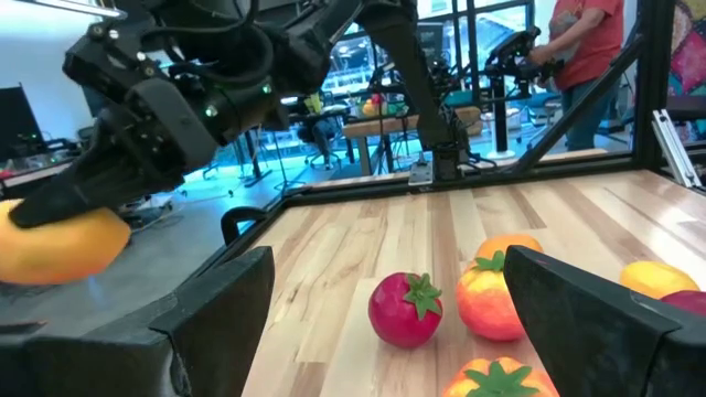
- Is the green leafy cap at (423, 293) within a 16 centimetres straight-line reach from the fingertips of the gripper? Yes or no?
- no
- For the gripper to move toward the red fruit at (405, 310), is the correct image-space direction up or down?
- down
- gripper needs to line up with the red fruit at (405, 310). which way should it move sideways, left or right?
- right
